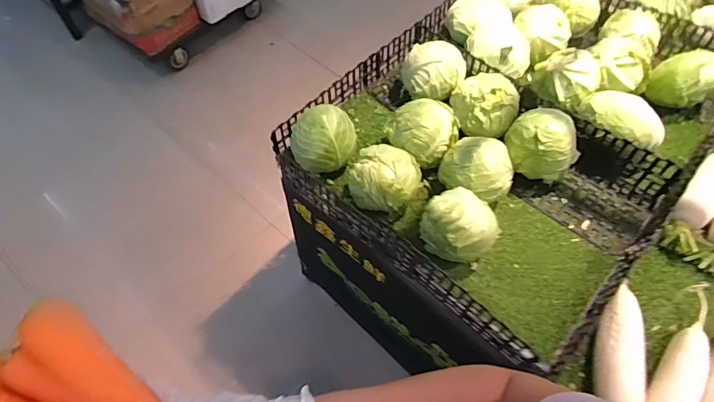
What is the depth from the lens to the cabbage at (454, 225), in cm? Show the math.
Edges: (418, 229), (500, 229)
Physical span across the view ~ 15.5 cm
Span in pixels = 500 - 418 = 82 px
Focal length ~ 440 px
Depth = focal length * physical span / span in pixels = 440 * 15.5 / 82 = 83.2 cm
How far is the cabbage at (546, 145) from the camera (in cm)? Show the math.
Edges: (503, 141), (576, 141)
Physical span across the view ~ 15.5 cm
Span in pixels = 576 - 503 = 73 px
Depth = focal length * physical span / span in pixels = 440 * 15.5 / 73 = 93.4 cm
